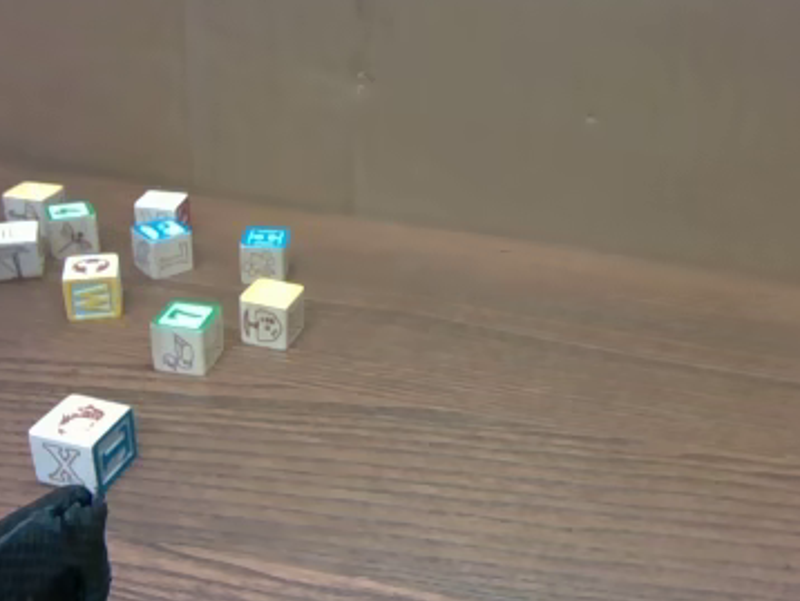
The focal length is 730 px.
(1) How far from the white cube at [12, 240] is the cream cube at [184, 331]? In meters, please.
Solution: 0.166
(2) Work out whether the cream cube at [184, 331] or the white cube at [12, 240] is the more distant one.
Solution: white cube
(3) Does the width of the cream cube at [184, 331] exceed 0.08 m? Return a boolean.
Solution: false
